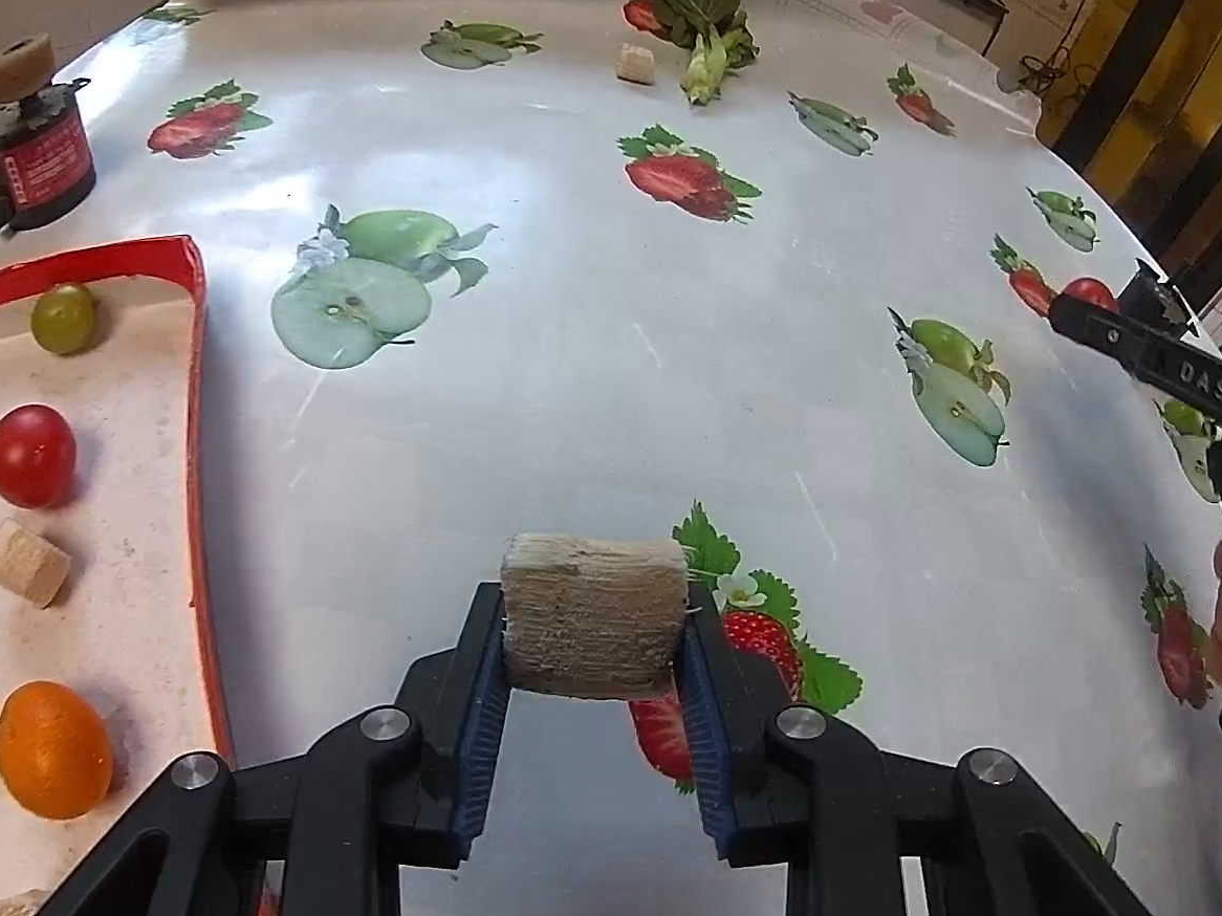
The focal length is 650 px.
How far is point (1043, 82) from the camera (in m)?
1.038
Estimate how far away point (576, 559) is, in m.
0.106
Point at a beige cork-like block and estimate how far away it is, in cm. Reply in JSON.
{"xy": [594, 615], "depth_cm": 10.5}
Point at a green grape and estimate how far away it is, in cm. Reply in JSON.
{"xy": [65, 320], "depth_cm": 17.1}
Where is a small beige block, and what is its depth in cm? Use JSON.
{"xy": [636, 63], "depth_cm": 37.5}
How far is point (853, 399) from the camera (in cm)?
25.2
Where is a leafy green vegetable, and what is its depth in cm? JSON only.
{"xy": [707, 23], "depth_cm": 41.6}
